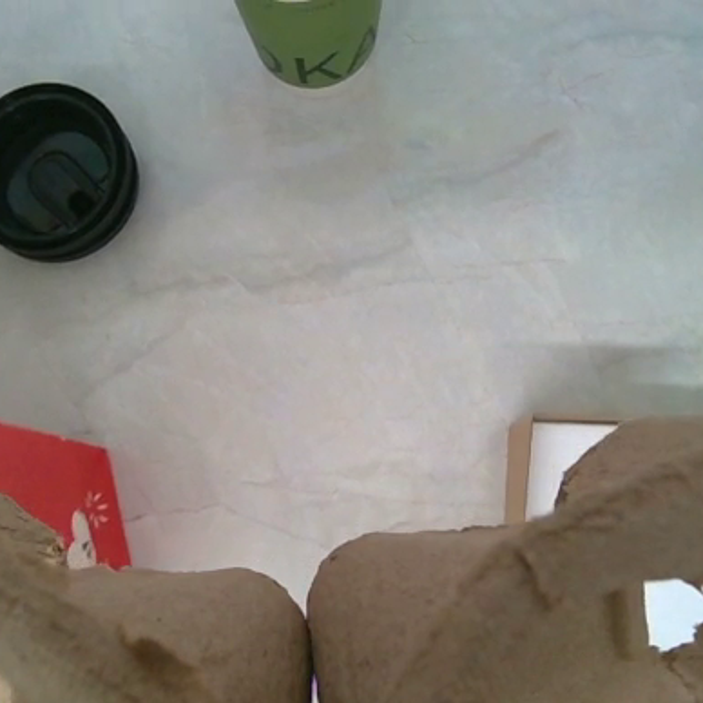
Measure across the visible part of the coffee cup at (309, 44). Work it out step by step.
Actual span ≈ 6.2 cm
Edge pixels: (254, 44), (374, 44)
Span in the image = 374 - 254 = 120 px
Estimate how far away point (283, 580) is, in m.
0.372
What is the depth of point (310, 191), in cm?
38.6
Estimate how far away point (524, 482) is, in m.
0.316
